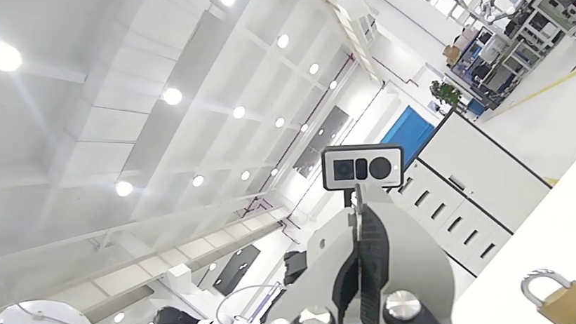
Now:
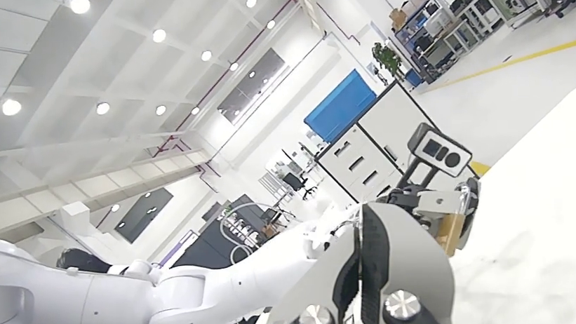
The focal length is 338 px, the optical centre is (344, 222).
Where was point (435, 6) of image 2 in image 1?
[488, 34]
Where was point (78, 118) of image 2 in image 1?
[178, 191]
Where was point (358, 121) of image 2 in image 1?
[418, 156]
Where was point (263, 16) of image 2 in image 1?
[325, 79]
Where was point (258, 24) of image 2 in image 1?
[322, 87]
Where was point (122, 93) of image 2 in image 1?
[213, 166]
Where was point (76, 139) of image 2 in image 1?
[176, 211]
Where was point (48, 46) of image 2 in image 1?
[148, 135]
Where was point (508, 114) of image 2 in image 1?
out of view
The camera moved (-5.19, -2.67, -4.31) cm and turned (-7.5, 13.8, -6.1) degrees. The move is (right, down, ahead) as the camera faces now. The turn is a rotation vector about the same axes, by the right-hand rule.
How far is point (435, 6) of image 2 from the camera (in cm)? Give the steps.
In image 1: (488, 34)
Lens distortion: small
Without the rotation = (488, 34) rotated by (7.5, -13.8, 6.1) degrees = (428, 2)
Shift in x = 428 - 435 = -7 px, too small to triangulate
Depth by eye: about 504.6 cm
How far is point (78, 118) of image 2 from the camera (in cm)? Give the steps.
In image 1: (178, 191)
Lens distortion: too large to triangulate
Depth by eye: about 392.8 cm
